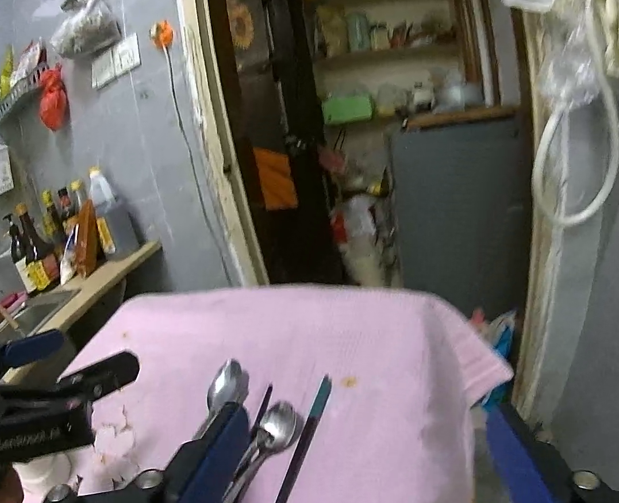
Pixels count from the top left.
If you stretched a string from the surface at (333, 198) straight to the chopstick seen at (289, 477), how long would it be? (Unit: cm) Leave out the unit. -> 159.3
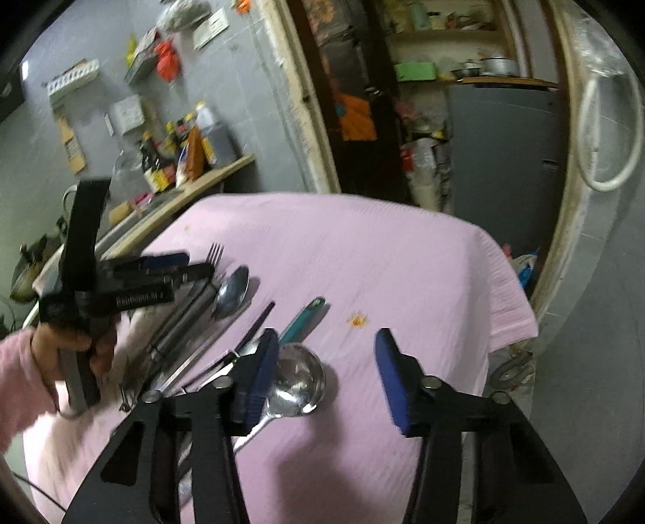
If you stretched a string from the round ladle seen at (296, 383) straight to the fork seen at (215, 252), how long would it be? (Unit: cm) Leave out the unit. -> 20.6
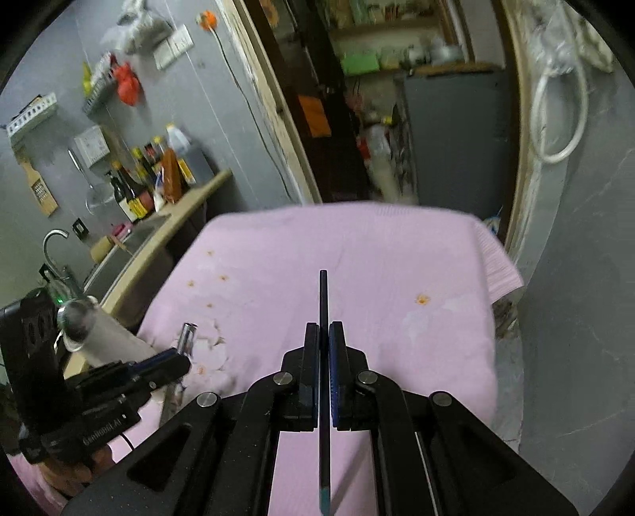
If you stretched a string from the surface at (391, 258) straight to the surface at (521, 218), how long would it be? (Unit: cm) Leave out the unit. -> 64.1
